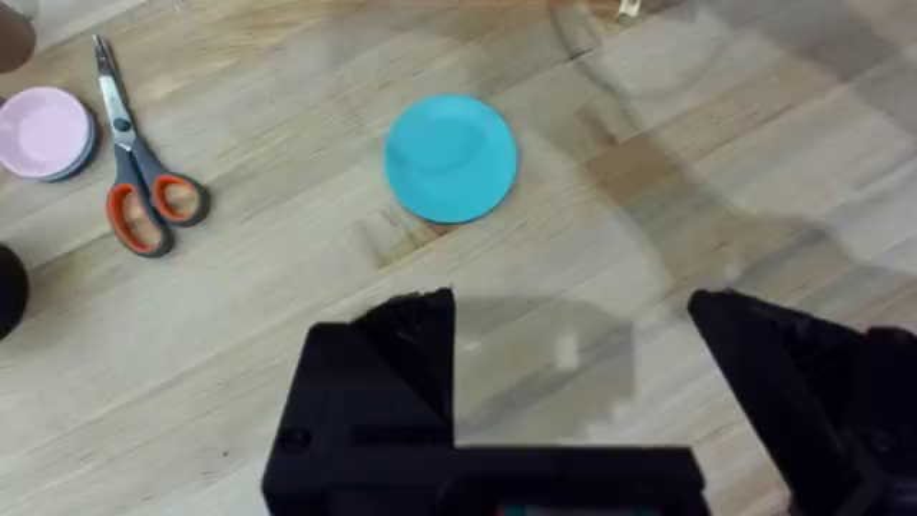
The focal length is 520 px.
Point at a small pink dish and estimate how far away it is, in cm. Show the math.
Pixel: (43, 134)
Opposite edges: (48, 86), (48, 181)
Size in the image = 181 − 86 = 95 px
Real size ≈ 8.3 cm
Distance = focal length × real size / size in the image = 520 × 8.3 / 95 = 45.4 cm
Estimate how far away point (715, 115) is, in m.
0.468
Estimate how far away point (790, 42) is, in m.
0.479
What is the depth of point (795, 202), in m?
0.457
